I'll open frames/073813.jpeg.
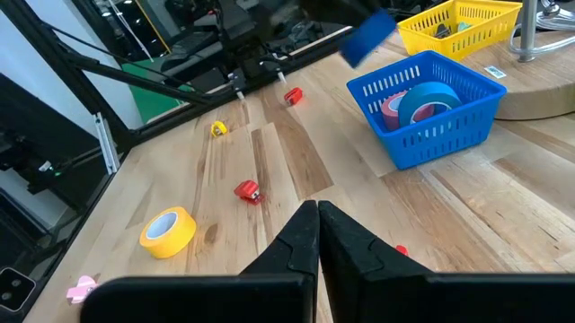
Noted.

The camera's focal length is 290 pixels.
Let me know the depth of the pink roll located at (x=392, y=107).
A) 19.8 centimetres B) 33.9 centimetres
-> B
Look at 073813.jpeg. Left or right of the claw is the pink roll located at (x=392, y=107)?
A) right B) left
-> A
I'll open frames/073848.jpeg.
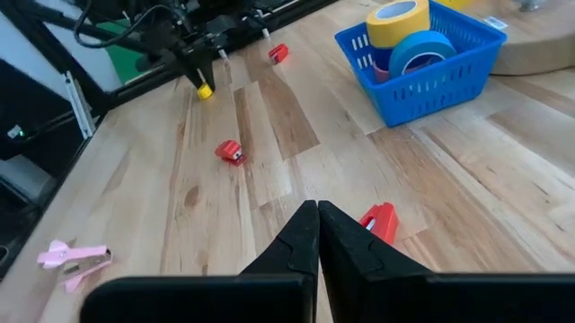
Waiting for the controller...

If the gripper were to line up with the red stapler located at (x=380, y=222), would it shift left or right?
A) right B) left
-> A
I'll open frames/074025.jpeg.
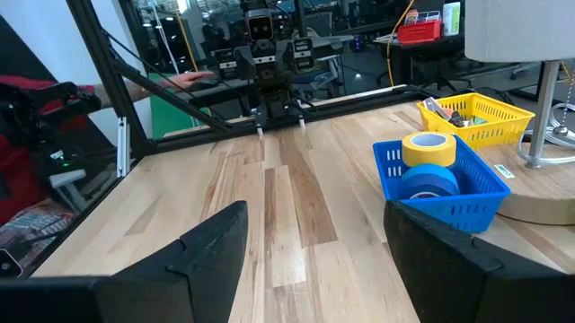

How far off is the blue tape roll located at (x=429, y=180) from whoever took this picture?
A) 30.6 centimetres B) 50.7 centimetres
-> A
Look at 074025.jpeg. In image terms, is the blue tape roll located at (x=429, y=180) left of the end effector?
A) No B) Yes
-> A
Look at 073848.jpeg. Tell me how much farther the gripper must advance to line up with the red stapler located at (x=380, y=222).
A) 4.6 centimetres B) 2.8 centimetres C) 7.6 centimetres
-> C
